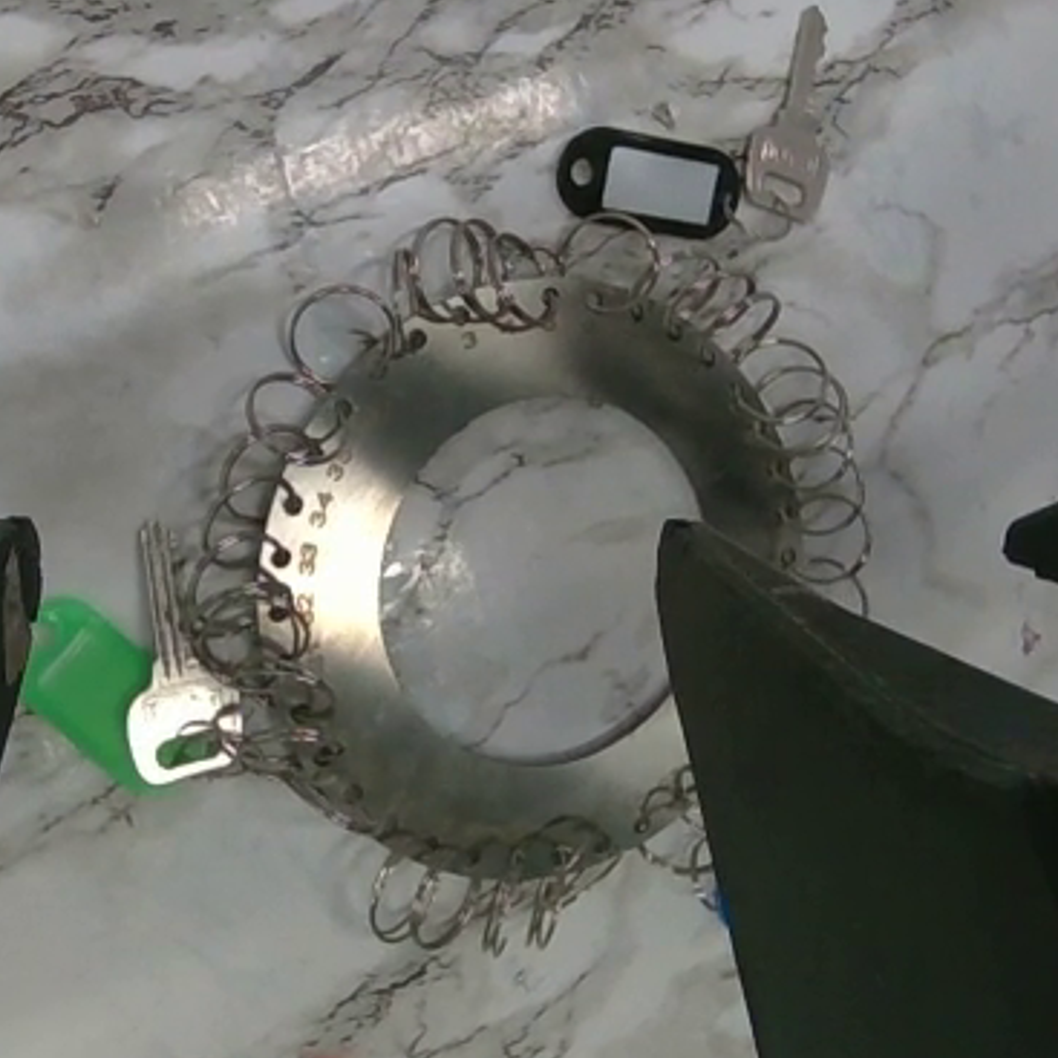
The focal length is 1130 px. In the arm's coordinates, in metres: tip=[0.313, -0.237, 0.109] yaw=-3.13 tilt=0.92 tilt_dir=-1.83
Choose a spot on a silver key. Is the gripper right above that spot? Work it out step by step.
Silver key: pixel (188, 701)
Where the gripper would land: (211, 494)
Offset right in the image ≈ -0.004 m
Offset up in the image ≈ -0.043 m
Image right, in the arm's axes = (cos(yaw), sin(yaw)) = (cos(-3.13), sin(-3.13)) = (-1.000, -0.012)
Image up, in the arm's axes = (-sin(yaw), cos(yaw)) = (0.012, -1.000)
Move = offset right × image right + offset up × image up = -0.004 × (-1.000, -0.012) + (-0.043) × (0.012, -1.000) = (0.003, 0.043) m
Target = tip + move = (0.313, -0.237) + (0.003, 0.043) = (0.316, -0.194) m
Distance to move = √(0.003² + 0.043²) = 0.043 m
Lined up (within 0.02 m)? 0.043 ≥ 0.02, so no
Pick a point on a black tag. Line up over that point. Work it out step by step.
Black tag: pixel (681, 188)
Where the gripper would land: (211, 494)
Offset right in the image ≈ 0.112 m
Offset up in the image ≈ 0.070 m
Image right, in the arm's axes = (cos(yaw), sin(yaw)) = (cos(-3.13), sin(-3.13)) = (-1.000, -0.012)
Image up, in the arm's axes = (-sin(yaw), cos(yaw)) = (0.012, -1.000)
Move = offset right × image right + offset up × image up = 0.112 × (-1.000, -0.012) + 0.070 × (0.012, -1.000) = (-0.111, -0.071) m
Target = tip + move = (0.313, -0.237) + (-0.111, -0.071) = (0.202, -0.308) m
Distance to move = √((-0.111)² + (-0.071)²) = 0.132 m
Lined up before the move (within 0.02 m)? 0.132 ≥ 0.02, so no
